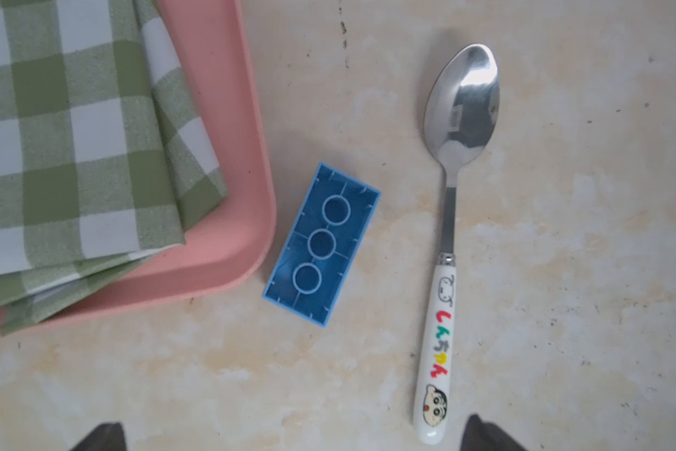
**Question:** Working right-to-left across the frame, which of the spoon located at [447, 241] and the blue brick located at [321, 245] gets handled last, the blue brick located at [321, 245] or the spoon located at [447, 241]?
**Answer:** the blue brick

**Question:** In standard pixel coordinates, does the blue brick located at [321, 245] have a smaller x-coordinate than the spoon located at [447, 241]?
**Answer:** yes

